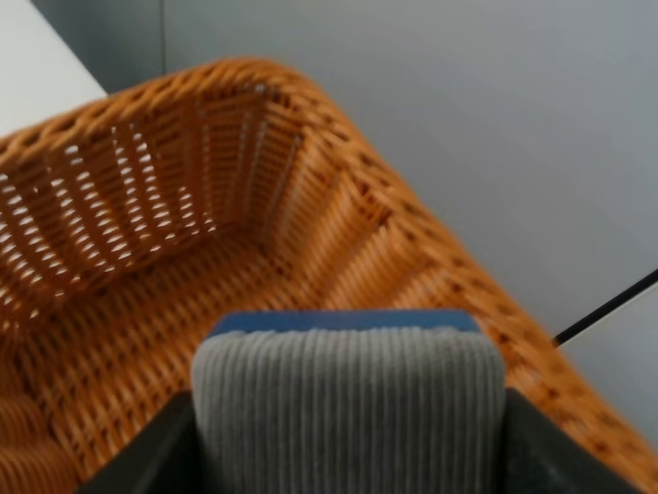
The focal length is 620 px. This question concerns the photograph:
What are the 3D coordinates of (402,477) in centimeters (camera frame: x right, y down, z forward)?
(1.0, 3.1, 8.5)

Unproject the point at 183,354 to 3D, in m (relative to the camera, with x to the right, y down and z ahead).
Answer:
(-0.069, 0.050, 0.300)

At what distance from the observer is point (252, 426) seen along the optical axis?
3.38 inches

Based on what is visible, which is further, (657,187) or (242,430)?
(657,187)

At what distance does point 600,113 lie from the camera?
1.047ft

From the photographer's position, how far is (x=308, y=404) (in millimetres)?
85

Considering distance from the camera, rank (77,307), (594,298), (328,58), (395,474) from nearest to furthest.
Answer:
(395,474), (77,307), (594,298), (328,58)

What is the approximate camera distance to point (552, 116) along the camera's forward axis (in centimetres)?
34.0

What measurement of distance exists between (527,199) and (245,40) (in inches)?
10.95

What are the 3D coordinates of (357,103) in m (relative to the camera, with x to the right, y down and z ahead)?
(0.022, -0.106, 0.445)

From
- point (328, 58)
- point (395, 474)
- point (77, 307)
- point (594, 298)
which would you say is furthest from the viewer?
point (328, 58)

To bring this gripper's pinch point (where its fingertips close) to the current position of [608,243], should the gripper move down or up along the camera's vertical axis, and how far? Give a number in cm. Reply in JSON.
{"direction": "up", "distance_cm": 3.5}

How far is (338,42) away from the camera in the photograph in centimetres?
43.4

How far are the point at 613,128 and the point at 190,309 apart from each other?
0.233 m

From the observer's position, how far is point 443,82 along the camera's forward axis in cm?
38.2

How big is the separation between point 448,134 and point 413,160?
0.038m

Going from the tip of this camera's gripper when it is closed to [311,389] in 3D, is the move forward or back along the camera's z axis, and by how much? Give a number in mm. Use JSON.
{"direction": "back", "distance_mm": 35}

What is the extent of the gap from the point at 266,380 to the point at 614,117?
0.289 meters

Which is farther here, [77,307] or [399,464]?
[77,307]

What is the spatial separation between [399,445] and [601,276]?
12.09 inches

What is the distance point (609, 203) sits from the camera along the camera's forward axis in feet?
1.100

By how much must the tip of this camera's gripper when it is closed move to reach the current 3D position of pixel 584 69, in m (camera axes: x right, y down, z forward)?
(0.126, -0.122, 0.197)

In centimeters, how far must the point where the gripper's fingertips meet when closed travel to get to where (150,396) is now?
19.1

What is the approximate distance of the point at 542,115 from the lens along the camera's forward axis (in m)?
0.344

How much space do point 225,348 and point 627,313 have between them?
1.041 feet

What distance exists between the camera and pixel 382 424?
0.085 metres

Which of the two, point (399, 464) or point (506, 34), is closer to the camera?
point (399, 464)
